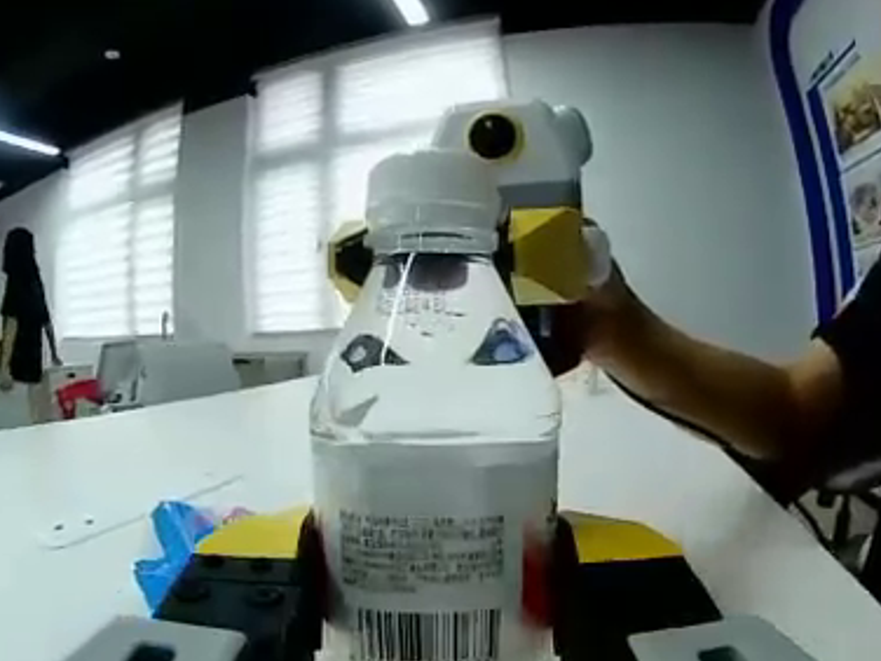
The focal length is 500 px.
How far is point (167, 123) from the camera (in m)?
3.073
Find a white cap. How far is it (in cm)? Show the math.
Position in the image: (427, 188)
Edges: (369, 192), (497, 192)
Apparent span = 497 - 369 = 128 px
Actual span: about 2.7 cm
Depth = focal length * actual span / apparent span = 500 * 2.7 / 128 = 10.5 cm
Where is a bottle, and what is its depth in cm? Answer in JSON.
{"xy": [439, 404], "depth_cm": 8.6}
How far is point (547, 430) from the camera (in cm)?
9.1
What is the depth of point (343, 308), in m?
2.652
